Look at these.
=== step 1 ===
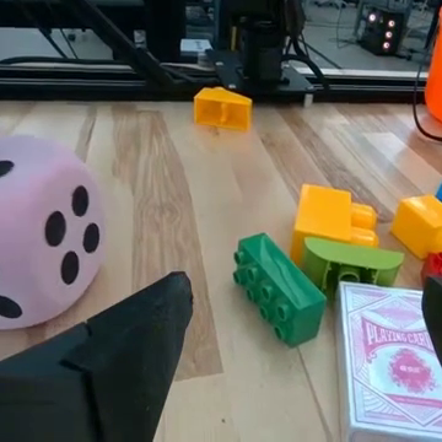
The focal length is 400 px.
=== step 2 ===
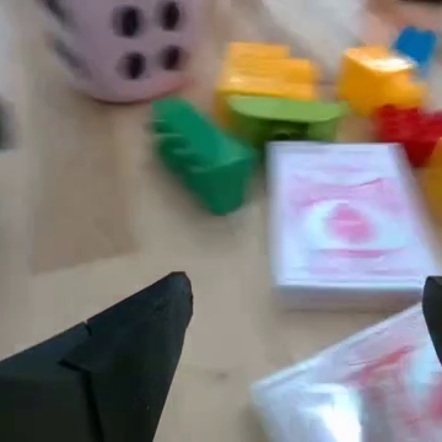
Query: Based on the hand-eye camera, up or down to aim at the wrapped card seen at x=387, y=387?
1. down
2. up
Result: 1
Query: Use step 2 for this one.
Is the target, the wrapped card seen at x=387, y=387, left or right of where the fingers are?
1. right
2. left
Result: 1
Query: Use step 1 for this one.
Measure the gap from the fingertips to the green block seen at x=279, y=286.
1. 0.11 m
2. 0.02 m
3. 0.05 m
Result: 1
